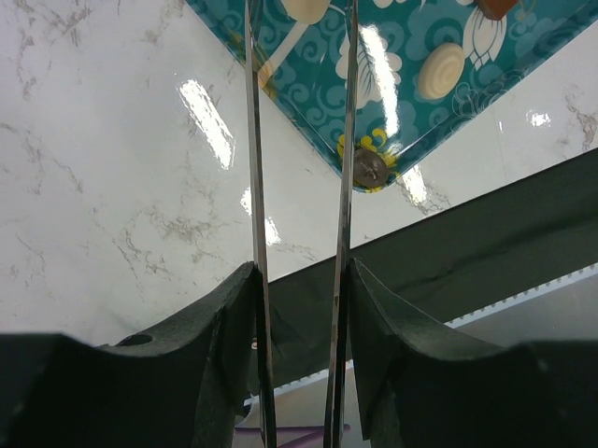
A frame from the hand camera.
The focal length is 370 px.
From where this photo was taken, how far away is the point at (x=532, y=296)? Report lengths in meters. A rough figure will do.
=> It's about 0.35 m away.
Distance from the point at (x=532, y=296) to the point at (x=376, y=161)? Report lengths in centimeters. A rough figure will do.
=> Straight line: 22 cm.
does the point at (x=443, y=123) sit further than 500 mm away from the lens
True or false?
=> false
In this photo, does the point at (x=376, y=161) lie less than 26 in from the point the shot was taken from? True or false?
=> true
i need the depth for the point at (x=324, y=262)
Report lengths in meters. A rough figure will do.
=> Somewhere near 0.32 m.
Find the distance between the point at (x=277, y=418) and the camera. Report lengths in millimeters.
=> 395 mm.
